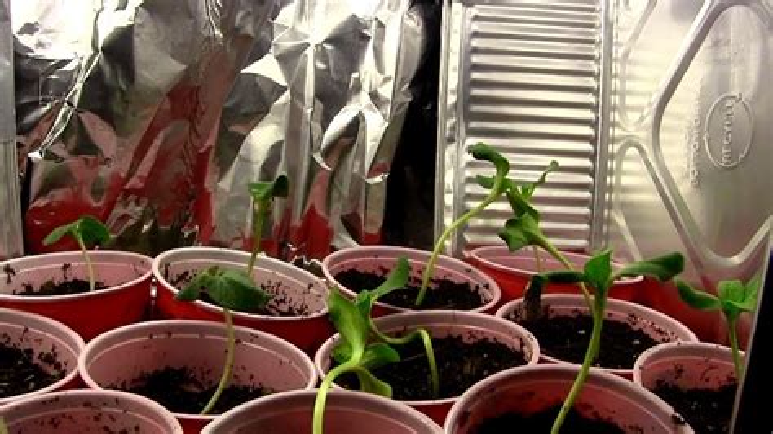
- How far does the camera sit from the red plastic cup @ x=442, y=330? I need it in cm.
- 55.2 centimetres
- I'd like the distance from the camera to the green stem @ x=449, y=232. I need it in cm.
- 57.0 centimetres
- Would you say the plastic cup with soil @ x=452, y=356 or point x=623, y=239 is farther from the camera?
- point x=623, y=239
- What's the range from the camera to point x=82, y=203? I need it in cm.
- 62.8 centimetres
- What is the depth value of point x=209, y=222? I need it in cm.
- 64.6 centimetres
